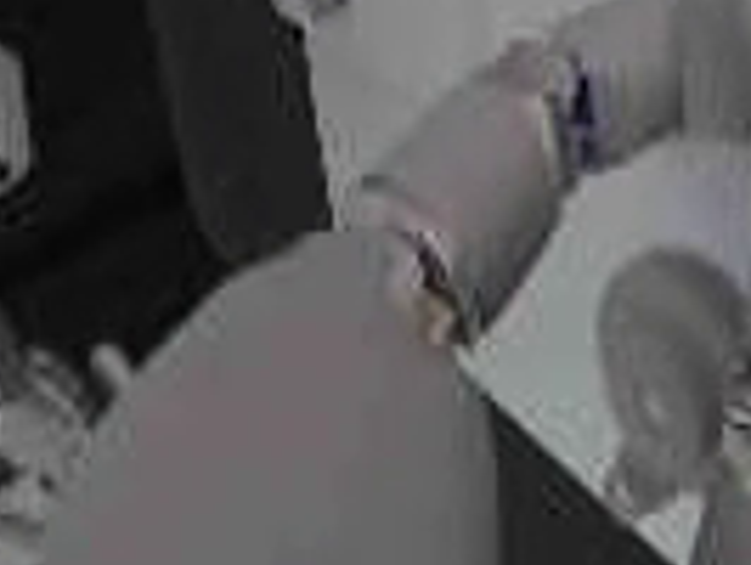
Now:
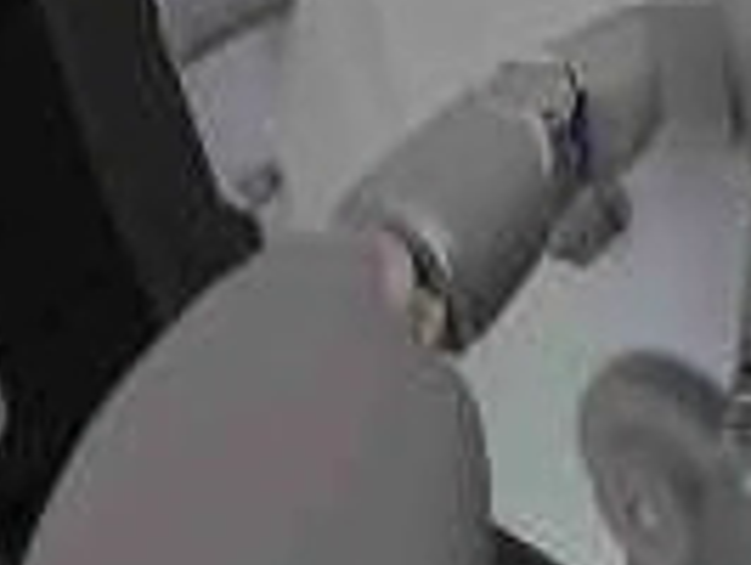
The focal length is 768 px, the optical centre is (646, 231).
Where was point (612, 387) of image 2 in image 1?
[632, 279]
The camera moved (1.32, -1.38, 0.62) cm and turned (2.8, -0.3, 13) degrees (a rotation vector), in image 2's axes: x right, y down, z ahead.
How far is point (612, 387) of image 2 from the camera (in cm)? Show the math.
Same point in image 1: (632, 279)
Lens distortion: too large to triangulate
Depth ≈ 19.6 cm
